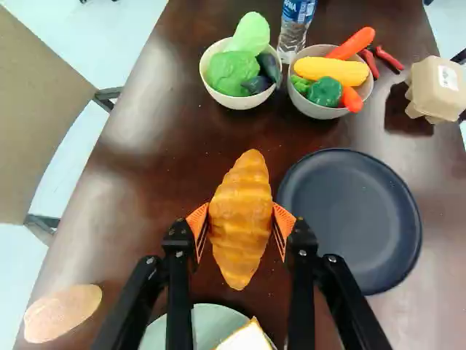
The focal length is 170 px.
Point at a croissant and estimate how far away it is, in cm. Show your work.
Location: (240, 207)
Endpoints: (240, 156), (240, 289)
Apparent size = 289 - 156 = 133 px
Actual size: about 13.4 cm
Distance from the camera = focal length * actual size / apparent size = 170 * 13.4 / 133 = 17.1 cm
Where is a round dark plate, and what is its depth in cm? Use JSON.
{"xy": [358, 207], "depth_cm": 31.9}
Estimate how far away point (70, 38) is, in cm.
147.7
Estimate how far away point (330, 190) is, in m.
0.328
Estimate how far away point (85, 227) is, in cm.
31.9
